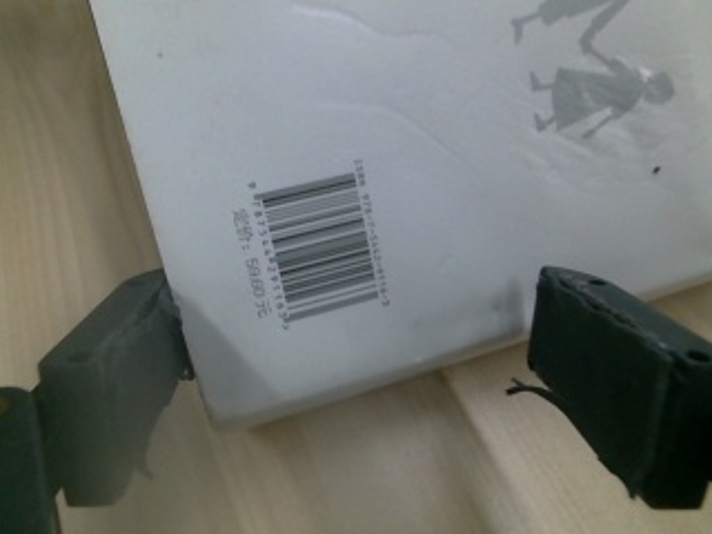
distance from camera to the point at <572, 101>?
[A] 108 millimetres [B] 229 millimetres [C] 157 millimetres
[A]
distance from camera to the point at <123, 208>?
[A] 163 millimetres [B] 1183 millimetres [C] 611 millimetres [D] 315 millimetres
[A]
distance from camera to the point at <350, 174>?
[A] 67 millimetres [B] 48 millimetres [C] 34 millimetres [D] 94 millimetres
[D]
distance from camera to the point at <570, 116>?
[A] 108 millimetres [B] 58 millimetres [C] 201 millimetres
[A]
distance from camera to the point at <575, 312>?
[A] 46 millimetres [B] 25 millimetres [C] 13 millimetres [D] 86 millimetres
[D]
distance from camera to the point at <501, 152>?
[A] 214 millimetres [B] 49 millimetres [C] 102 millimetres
[C]
